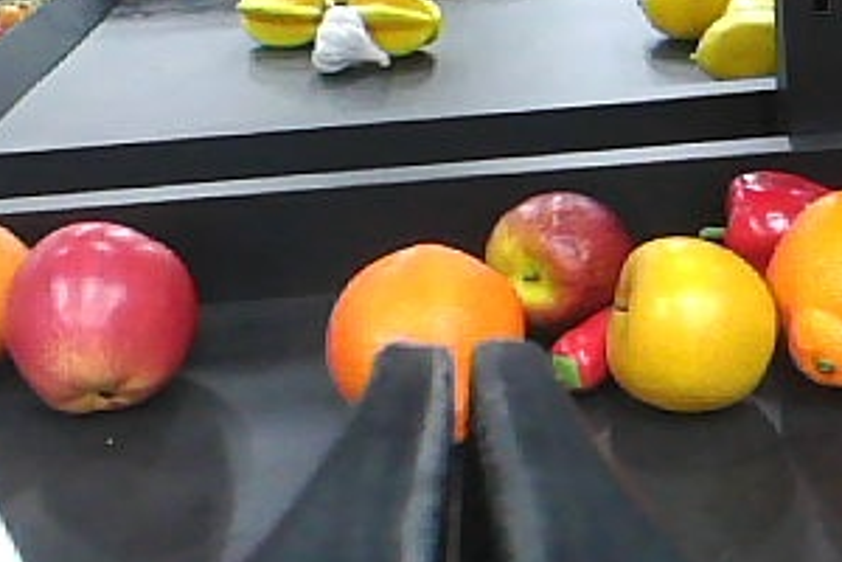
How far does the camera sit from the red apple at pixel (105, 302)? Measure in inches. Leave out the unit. 27.5
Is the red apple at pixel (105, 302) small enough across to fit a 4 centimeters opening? nope
